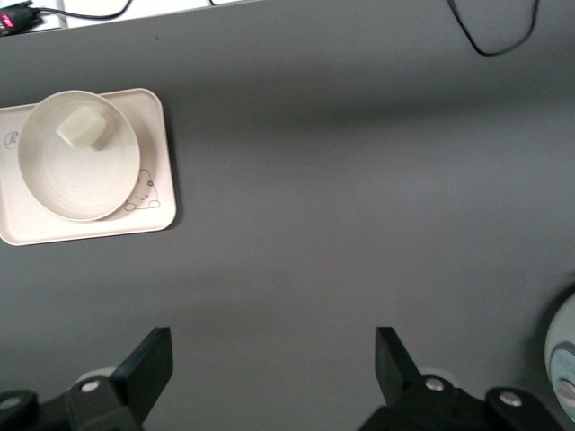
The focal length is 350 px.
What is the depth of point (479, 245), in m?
0.52
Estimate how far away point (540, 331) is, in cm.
53.0
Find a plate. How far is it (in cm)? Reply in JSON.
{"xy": [81, 184], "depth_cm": 56.5}
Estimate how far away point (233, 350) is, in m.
0.57
